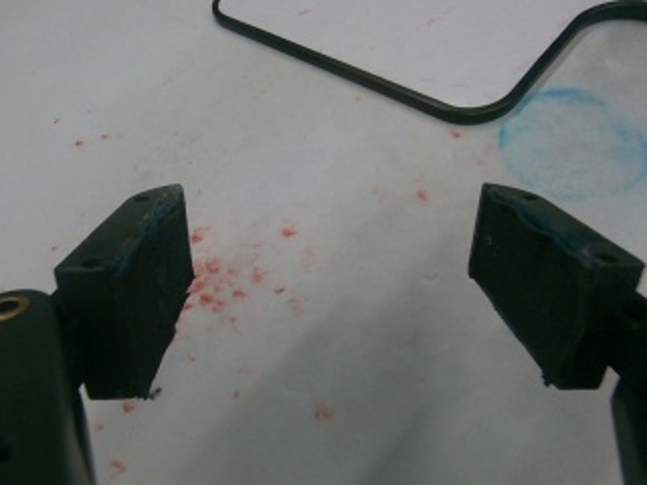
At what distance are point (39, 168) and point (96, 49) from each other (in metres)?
0.08

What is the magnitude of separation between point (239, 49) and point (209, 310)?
12.9 cm

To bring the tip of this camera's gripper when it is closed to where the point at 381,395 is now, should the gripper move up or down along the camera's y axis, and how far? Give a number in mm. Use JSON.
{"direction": "down", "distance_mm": 45}

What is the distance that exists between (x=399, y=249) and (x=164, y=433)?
0.09m

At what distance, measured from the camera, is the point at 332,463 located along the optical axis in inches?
4.30

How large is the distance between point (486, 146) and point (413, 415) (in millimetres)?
92

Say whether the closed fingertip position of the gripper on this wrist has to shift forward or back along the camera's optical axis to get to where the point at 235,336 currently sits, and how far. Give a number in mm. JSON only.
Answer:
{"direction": "forward", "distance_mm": 23}

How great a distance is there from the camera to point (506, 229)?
94 mm

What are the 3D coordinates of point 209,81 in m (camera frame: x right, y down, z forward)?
(-0.051, -0.072, 0.194)

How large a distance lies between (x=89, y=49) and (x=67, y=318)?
208 millimetres

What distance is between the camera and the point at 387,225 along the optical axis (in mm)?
142

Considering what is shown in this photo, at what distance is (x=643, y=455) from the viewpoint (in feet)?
0.21

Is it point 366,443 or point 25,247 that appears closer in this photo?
point 366,443

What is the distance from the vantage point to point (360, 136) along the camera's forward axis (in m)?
0.16

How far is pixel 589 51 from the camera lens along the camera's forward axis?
16.6 centimetres

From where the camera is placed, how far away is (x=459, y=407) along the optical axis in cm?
11.1

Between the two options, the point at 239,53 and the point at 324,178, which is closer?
the point at 324,178

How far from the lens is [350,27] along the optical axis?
19.2cm

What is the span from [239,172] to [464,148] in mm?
81

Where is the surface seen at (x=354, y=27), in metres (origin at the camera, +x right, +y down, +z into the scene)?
(0.013, -0.094, 0.191)

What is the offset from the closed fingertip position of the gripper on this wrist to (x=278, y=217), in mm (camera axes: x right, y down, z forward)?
(-17, -4, 42)

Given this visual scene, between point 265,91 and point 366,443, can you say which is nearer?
point 366,443

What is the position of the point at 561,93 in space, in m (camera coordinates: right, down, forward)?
(0.084, -0.053, 0.158)

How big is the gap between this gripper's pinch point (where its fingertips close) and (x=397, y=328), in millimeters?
38

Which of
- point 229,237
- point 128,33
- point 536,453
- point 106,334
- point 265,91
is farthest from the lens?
point 128,33

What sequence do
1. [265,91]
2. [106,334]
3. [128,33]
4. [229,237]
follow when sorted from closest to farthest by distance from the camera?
[106,334] → [229,237] → [265,91] → [128,33]

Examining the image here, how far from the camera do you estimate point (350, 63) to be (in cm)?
18.0
